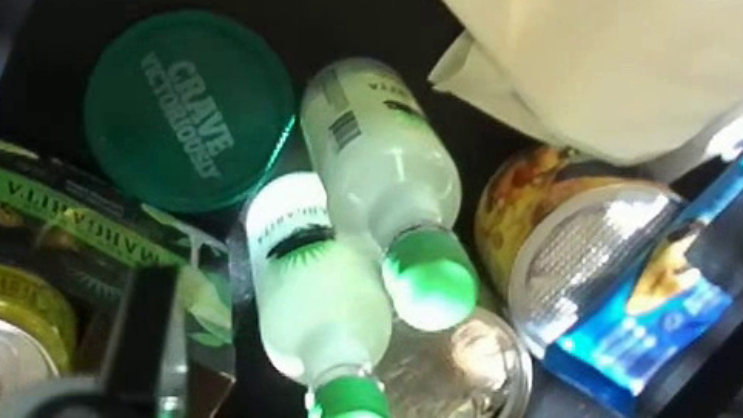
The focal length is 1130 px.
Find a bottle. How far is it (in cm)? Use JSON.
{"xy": [386, 164], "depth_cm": 37.9}
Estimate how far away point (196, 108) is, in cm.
46.6
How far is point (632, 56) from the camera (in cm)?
46.0
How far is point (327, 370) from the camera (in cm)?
36.8
